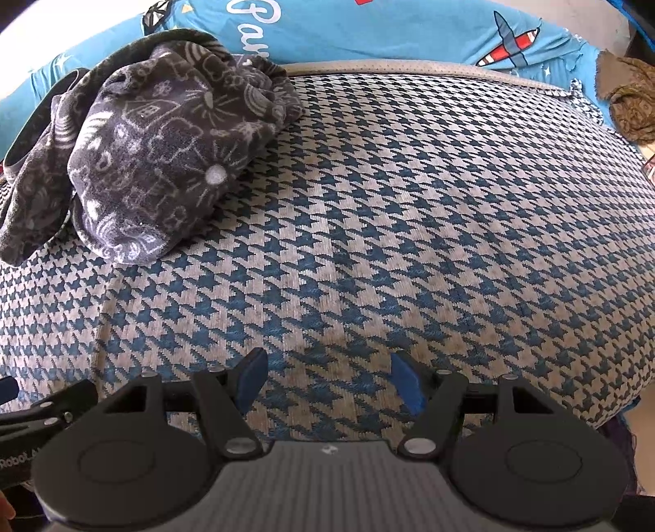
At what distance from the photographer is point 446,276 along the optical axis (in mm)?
200

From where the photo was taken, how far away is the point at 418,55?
392 millimetres

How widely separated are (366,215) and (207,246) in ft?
0.409

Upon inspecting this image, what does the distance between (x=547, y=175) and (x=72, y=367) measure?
49.0 centimetres

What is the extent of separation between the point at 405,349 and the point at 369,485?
0.133m

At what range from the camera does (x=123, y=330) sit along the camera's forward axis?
18.3 centimetres

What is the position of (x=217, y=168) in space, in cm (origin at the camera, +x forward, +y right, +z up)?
(20.6, -8.2, 8.7)

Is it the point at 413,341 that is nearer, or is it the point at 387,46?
the point at 413,341

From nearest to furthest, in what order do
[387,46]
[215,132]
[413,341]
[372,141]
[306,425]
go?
[306,425], [413,341], [215,132], [372,141], [387,46]

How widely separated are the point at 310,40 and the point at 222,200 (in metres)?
0.335

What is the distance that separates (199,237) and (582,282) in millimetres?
320

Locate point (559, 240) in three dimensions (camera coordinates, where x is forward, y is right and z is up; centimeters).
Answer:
(21.4, 20.6, 4.0)

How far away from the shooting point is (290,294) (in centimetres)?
19.6

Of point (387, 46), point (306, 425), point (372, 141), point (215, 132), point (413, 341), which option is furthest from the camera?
point (387, 46)

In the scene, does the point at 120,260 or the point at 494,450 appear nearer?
the point at 494,450

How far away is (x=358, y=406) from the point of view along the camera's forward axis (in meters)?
0.158

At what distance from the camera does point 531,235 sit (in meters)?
0.218

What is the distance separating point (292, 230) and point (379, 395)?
0.132 metres

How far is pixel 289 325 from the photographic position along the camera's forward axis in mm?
184

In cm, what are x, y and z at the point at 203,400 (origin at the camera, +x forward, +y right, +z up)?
(7.3, -3.3, -3.1)

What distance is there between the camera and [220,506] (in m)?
0.039

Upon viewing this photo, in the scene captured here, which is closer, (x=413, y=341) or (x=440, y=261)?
(x=413, y=341)

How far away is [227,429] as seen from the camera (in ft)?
0.202
